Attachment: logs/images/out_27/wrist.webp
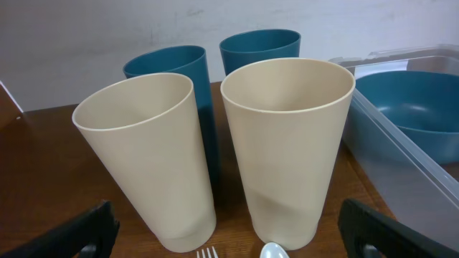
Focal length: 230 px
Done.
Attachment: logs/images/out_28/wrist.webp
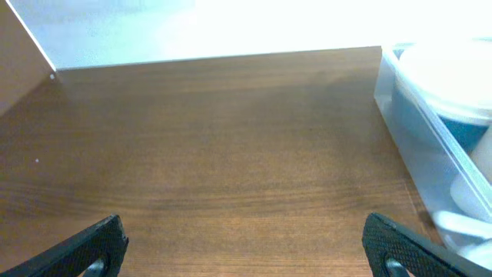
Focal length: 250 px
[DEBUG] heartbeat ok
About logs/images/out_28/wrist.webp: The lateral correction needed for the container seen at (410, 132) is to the right.
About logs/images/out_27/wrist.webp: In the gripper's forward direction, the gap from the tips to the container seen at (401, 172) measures 94 mm.
